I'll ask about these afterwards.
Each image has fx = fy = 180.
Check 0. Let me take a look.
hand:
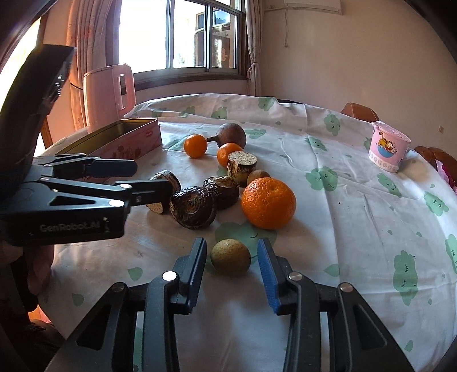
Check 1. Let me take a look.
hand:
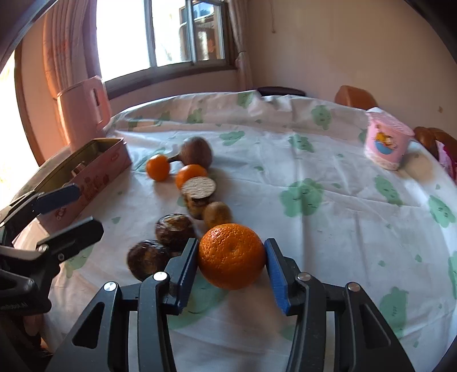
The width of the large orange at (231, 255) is 4.2 cm.
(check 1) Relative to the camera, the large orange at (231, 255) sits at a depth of 9.9 cm.
